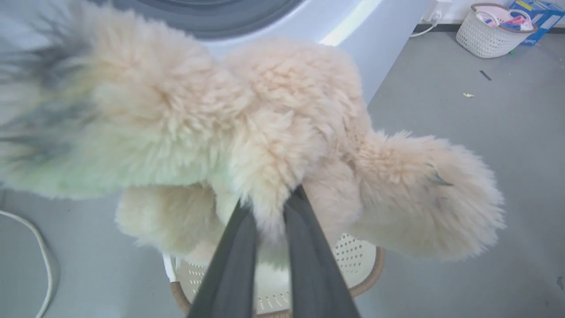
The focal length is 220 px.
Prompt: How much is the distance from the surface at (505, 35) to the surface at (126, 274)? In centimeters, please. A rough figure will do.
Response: 152cm.

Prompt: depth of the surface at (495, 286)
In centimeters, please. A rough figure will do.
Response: 43cm.

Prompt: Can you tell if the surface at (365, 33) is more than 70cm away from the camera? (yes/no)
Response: No.

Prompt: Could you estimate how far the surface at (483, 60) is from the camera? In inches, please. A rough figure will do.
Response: 37in.

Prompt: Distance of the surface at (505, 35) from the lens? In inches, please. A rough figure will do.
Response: 33in.

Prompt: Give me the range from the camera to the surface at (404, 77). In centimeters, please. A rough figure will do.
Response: 80cm.

